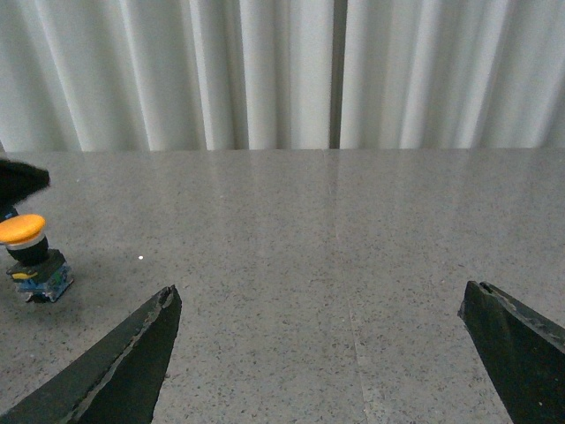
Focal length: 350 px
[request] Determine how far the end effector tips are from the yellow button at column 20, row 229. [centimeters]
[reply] 30.1
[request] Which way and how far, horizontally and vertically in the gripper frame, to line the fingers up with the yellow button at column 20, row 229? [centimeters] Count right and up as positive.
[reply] (-23.0, -8.7)
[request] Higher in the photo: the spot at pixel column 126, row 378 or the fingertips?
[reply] the fingertips
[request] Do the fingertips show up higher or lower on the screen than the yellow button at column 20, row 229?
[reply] lower
